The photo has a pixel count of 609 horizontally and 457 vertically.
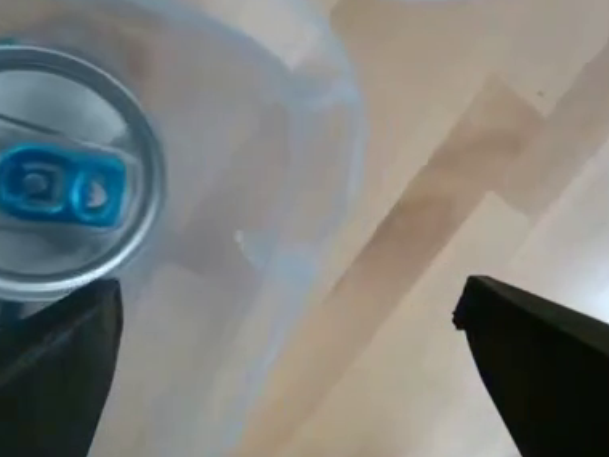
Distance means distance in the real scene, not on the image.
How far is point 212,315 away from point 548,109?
219mm

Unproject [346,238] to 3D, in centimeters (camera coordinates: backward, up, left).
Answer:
(-29.2, -0.5, -2.2)

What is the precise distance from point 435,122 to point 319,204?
7.4cm

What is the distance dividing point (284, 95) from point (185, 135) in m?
0.05

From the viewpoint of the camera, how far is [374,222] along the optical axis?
29.4cm

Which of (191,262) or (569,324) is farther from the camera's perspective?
(191,262)

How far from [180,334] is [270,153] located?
4.29 inches

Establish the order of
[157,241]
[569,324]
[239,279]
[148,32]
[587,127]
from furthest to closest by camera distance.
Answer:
1. [587,127]
2. [239,279]
3. [157,241]
4. [148,32]
5. [569,324]

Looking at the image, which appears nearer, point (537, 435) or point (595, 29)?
point (537, 435)

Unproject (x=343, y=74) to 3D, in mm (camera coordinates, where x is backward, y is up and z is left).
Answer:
(-253, 74, -18)

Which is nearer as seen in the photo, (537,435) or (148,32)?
(537,435)

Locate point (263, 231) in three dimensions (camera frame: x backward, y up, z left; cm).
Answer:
(-27.1, -0.2, 2.2)

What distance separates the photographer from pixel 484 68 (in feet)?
0.92

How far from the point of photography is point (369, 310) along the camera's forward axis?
0.32m

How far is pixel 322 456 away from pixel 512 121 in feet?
0.79

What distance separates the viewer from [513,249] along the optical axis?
0.34 metres

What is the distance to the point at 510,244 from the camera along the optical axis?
0.34 meters

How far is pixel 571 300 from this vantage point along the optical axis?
383mm

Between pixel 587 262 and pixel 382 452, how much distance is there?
19.0cm

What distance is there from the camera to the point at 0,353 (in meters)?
0.07

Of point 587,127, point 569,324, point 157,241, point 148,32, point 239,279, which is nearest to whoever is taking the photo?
point 569,324

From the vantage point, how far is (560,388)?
0.09 meters

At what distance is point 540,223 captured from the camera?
341 mm
